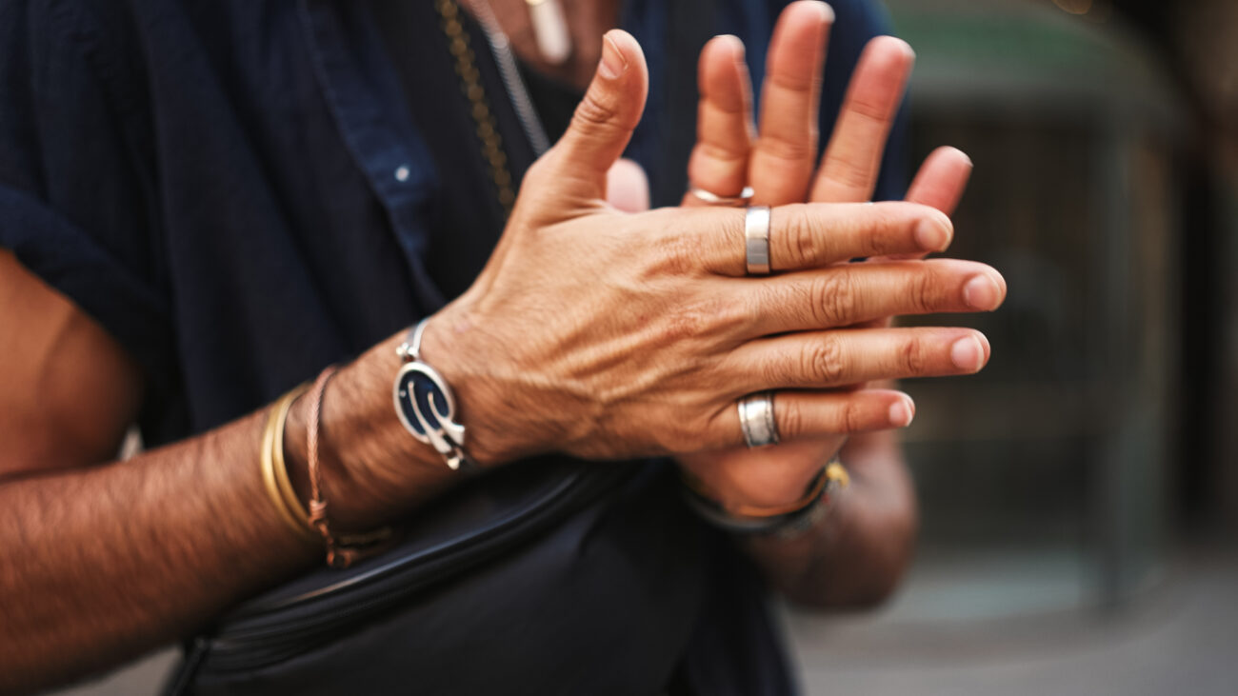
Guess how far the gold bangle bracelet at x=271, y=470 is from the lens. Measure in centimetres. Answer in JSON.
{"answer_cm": 34.2}
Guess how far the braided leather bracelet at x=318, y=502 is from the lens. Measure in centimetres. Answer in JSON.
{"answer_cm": 34.3}
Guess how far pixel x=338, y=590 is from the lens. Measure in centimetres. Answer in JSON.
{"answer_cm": 33.1}
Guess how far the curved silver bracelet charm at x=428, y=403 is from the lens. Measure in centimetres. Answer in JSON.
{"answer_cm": 33.9}
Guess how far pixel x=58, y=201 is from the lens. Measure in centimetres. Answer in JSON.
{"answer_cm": 33.6}
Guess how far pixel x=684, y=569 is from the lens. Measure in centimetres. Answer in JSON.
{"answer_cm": 38.0}
